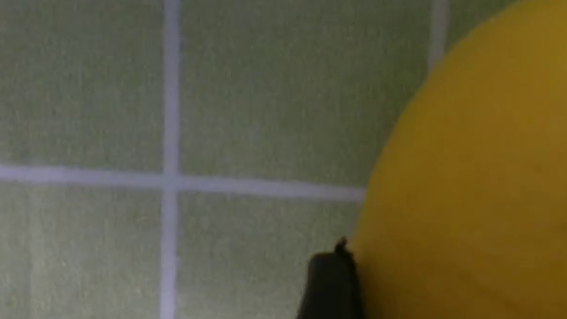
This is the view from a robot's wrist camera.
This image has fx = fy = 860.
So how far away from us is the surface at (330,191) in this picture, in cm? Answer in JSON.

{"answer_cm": 16.2}

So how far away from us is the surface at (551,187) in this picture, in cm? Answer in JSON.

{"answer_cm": 9.6}

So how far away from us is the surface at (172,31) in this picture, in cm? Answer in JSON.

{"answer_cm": 15.7}

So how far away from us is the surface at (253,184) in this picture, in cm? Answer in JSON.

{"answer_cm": 16.2}

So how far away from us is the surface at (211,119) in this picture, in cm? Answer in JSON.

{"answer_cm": 16.0}

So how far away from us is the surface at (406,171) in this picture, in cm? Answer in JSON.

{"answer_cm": 10.7}

